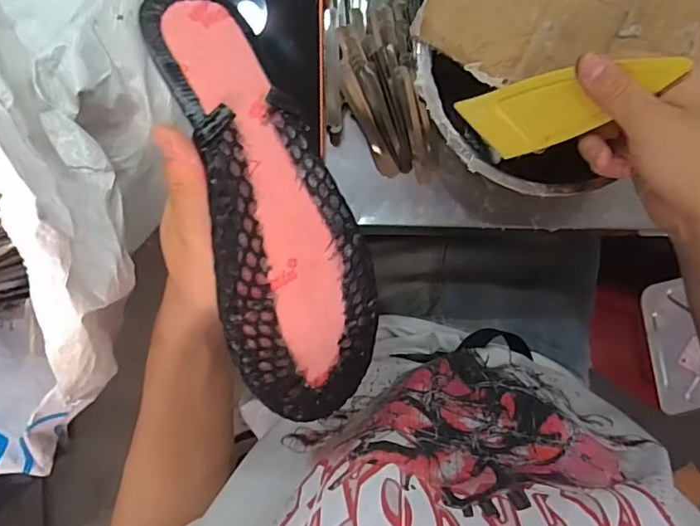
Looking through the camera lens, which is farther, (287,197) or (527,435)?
(527,435)

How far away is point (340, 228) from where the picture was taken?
0.925 ft

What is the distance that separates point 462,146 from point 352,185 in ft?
0.36

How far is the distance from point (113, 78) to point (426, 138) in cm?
23.1

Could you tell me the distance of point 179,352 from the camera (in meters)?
0.32

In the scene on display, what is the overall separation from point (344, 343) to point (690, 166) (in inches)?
8.52

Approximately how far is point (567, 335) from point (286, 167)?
0.43 m

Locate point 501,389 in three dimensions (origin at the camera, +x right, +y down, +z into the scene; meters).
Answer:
(0.120, 0.100, 0.414)

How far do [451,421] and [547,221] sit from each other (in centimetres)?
18.7

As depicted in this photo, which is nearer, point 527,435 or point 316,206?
point 316,206

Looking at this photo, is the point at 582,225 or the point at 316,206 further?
the point at 582,225

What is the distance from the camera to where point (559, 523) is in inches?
9.57

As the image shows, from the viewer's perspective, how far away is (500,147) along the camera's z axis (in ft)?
1.16

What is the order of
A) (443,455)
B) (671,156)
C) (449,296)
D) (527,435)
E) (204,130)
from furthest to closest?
1. (449,296)
2. (527,435)
3. (443,455)
4. (671,156)
5. (204,130)

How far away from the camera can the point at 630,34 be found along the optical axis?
354 mm

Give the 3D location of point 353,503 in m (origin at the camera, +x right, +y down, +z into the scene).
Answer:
(0.002, 0.121, 0.268)

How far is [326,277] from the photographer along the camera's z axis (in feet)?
0.92

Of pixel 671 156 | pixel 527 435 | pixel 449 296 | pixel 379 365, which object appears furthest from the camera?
pixel 449 296

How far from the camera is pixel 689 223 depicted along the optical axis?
11.94 inches

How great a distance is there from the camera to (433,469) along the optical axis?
0.31 m

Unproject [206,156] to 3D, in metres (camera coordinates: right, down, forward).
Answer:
(-0.069, -0.051, 0.259)

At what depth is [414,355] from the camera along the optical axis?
0.52m

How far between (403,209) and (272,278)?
0.20m
